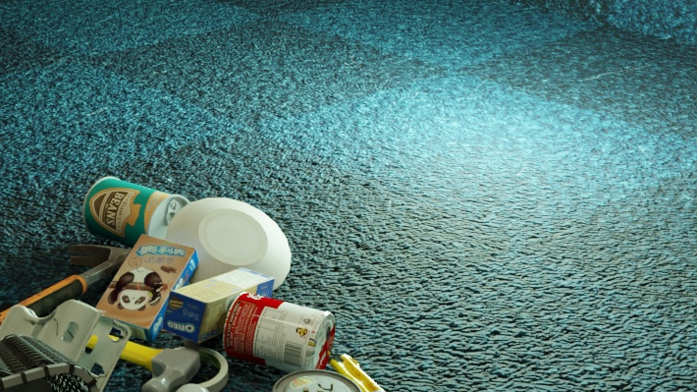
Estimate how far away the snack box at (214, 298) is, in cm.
116.4
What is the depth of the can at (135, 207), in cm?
138.5
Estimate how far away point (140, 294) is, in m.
1.212
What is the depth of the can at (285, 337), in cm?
112.3
